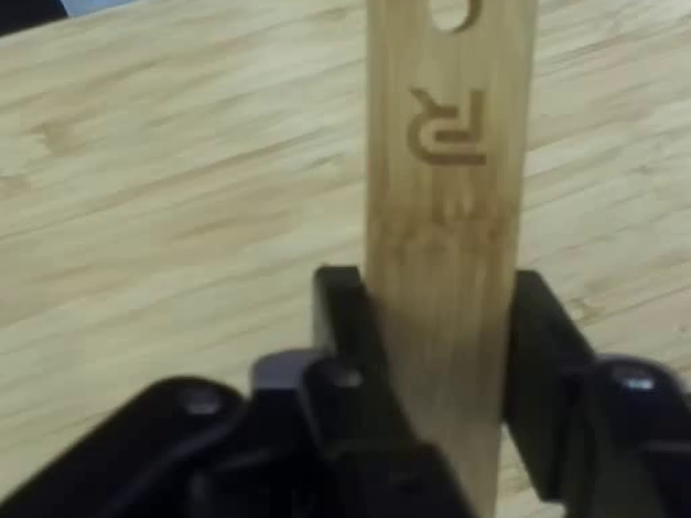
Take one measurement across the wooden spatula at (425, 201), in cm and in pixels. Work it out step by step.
Actual size ≈ 2.3 cm
Endpoints: (367, 199), (519, 205)
Size in pixels = sqrt((519 - 367)^2 + (205 - 199)^2) = 152 px
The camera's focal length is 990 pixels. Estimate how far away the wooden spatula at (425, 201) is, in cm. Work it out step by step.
Depth = focal length * actual size / size in pixels = 990 * 2.3 / 152 = 15.0 cm
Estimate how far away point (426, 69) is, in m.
0.14
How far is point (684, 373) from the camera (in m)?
0.26
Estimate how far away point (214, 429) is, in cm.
11.4
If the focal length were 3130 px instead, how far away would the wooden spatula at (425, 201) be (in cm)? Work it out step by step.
Depth = focal length * actual size / size in pixels = 3130 * 2.3 / 152 = 47.4 cm
